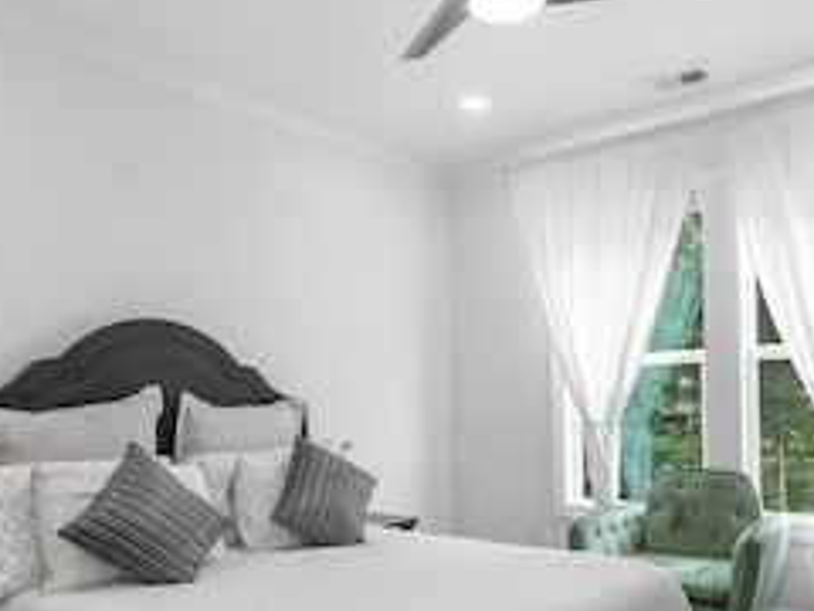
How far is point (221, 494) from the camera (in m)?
3.174
